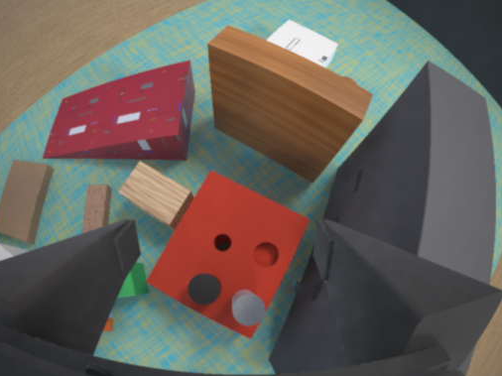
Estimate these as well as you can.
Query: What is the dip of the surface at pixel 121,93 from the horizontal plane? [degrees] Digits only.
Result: 16
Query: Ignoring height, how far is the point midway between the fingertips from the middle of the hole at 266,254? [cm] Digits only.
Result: 3
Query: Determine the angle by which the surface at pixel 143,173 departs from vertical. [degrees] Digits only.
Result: 90
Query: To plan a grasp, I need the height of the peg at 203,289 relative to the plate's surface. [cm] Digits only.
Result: 3
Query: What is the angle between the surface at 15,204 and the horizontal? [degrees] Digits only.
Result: 0
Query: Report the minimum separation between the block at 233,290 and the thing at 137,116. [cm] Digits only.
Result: 4
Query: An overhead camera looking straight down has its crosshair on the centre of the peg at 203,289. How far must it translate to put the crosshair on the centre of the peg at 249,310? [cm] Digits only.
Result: 3
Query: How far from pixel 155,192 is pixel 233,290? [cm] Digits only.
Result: 10
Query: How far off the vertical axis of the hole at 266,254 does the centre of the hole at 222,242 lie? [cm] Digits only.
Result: 3
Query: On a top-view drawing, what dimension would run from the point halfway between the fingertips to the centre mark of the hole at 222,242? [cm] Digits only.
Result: 1
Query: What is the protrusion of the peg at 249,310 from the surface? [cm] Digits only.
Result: 5
